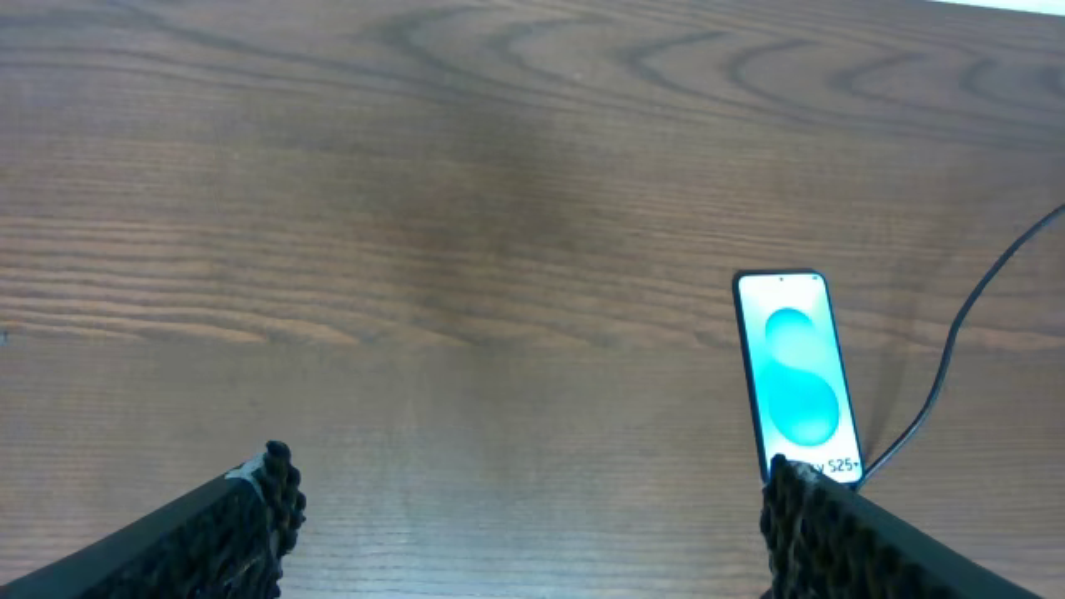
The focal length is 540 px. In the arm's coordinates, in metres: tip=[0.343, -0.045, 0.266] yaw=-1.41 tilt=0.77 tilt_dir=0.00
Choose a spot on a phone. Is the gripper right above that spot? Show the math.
Phone: at (789, 340)
Spot straight below the gripper: (470, 472)
Error right in the picture ≈ 0.232 m
Error up in the picture ≈ 0.095 m
Picture right, in the arm's axes = (cos(yaw), sin(yaw)) = (cos(-1.41), sin(-1.41)) = (0.160, -0.987)
Picture up, in the arm's axes = (-sin(yaw), cos(yaw)) = (0.987, 0.160)
Move = error right × picture right + error up × picture up = 0.232 × (0.160, -0.987) + 0.095 × (0.987, 0.160) = (0.131, -0.214) m
New position = tip + move = (0.343, -0.045) + (0.131, -0.214) = (0.474, -0.259) m
Distance to move = √(0.131² + (-0.214)²) = 0.251 m
Lined up (within 0.02 m)? 0.251 ≥ 0.02, so no
